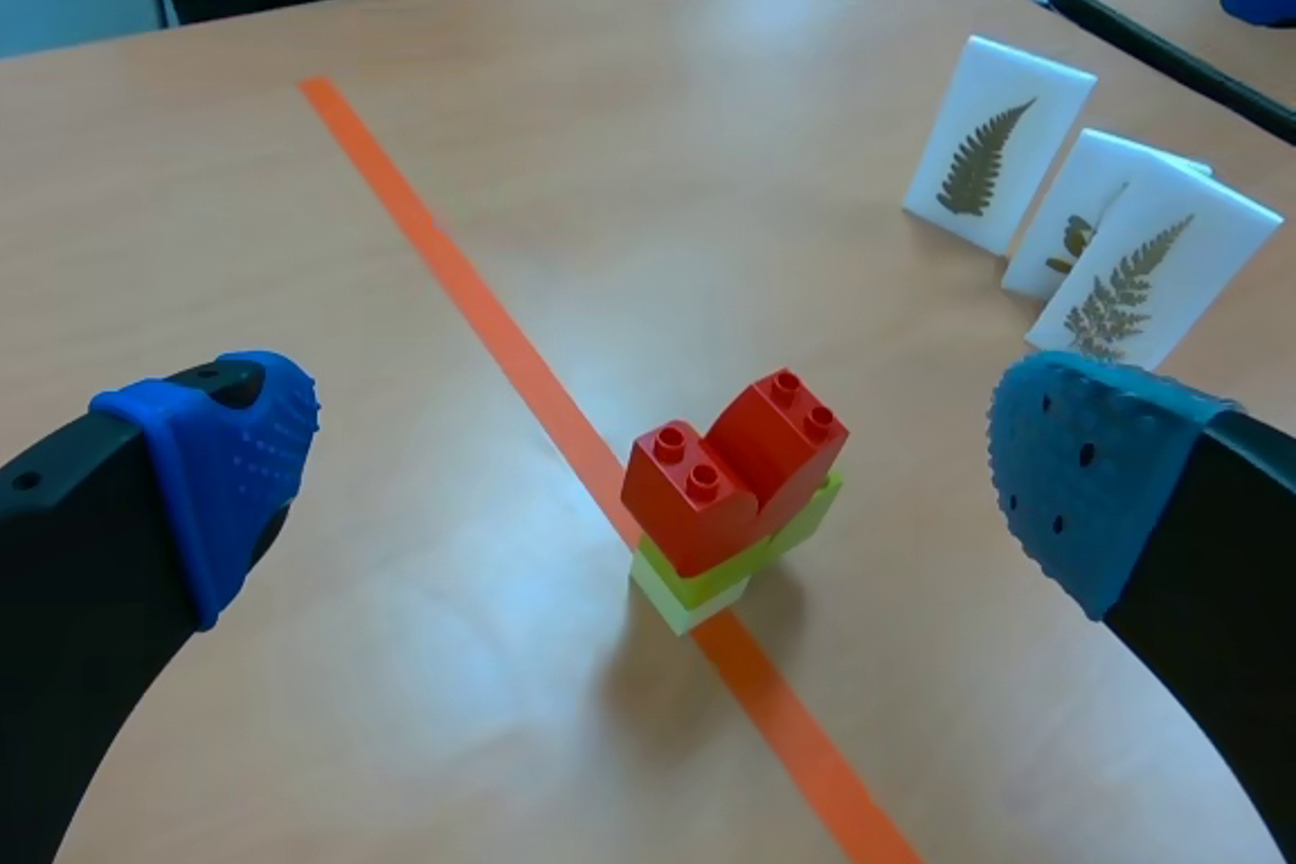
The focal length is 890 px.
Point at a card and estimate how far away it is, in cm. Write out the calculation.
Position in the image: (1013, 102)
Edge pixels: (948, 228), (1034, 57)
Apparent size = √((1034 - 948)² + (228 - 57)²) = 191 px
Real size ≈ 10.1 cm
Depth = focal length × real size / apparent size = 890 × 10.1 / 191 = 47.1 cm
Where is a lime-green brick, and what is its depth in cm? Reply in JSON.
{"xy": [804, 525], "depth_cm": 32.1}
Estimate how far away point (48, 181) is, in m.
0.458
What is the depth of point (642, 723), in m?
0.303
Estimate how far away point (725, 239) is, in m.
0.477
